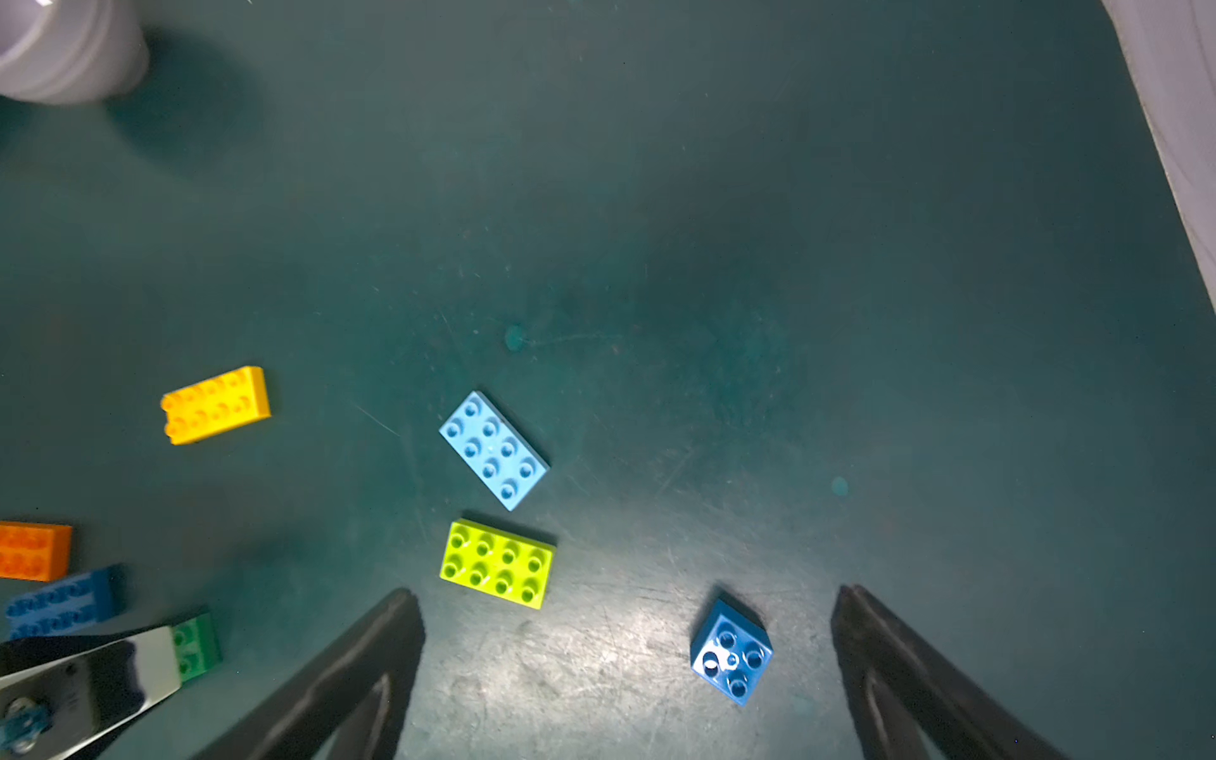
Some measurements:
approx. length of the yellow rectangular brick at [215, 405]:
74 mm
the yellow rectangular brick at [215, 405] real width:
36 mm
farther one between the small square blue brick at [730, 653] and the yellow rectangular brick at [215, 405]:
The yellow rectangular brick
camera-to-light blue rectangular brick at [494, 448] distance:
264 mm
